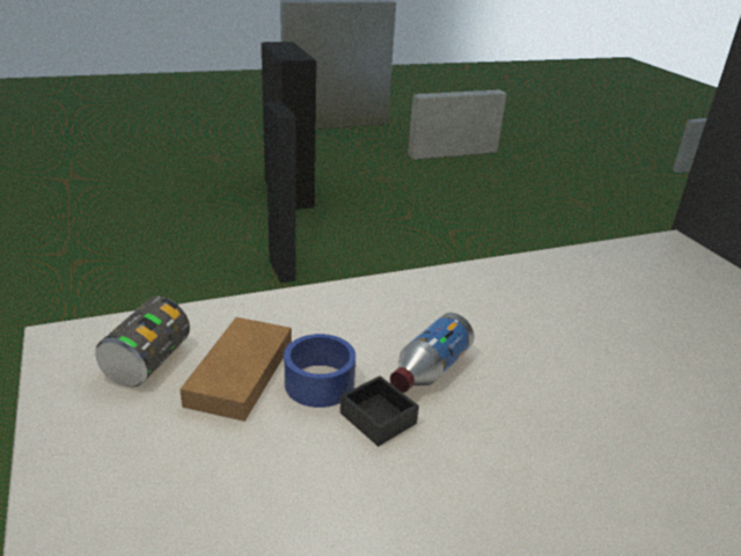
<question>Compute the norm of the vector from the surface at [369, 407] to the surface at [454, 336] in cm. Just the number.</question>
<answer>15</answer>
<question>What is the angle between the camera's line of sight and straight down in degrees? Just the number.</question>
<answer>59</answer>
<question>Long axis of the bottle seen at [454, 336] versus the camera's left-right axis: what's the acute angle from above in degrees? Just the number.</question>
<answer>54</answer>
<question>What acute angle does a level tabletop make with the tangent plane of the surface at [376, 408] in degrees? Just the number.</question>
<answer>0</answer>
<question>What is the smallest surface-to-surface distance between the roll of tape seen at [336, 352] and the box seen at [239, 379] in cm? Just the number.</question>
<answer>2</answer>
